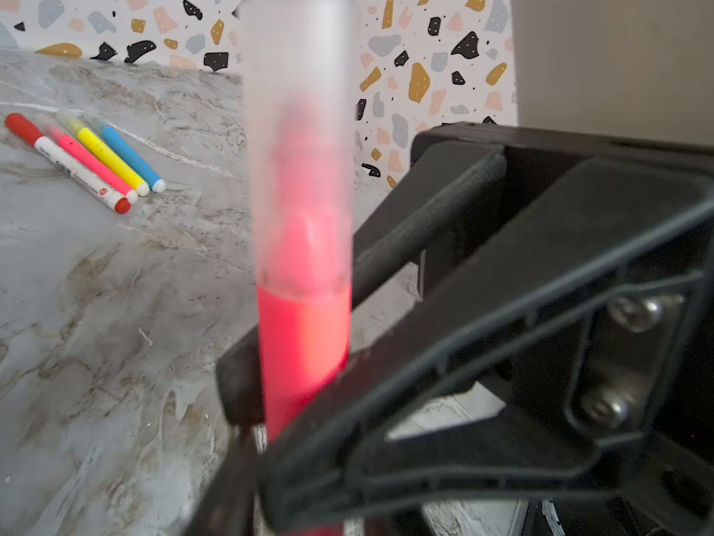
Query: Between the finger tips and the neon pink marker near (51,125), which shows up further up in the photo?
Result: The neon pink marker near (51,125)
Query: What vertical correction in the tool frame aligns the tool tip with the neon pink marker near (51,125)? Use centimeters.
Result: Up by 2 cm
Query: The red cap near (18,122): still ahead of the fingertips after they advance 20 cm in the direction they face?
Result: Yes
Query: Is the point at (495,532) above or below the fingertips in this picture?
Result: Below
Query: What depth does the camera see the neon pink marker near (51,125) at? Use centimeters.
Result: 38 cm
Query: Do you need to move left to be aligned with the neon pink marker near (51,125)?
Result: Yes
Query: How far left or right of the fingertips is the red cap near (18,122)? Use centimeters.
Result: Left by 28 cm
